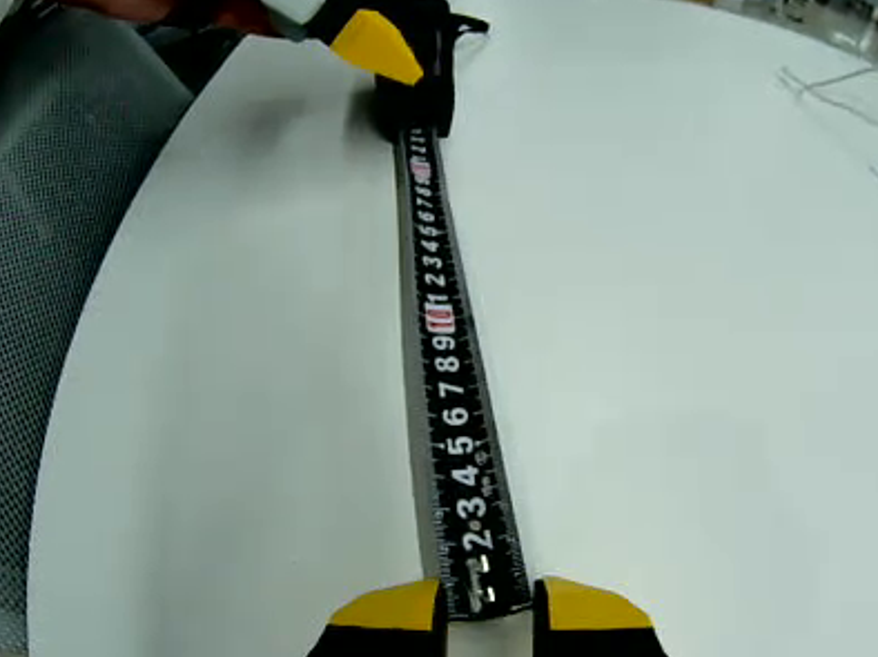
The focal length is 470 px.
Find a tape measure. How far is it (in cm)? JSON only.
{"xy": [453, 426], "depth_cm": 14.4}
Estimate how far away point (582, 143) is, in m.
0.24
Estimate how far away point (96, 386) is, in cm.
15.7
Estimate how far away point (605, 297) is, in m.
0.18
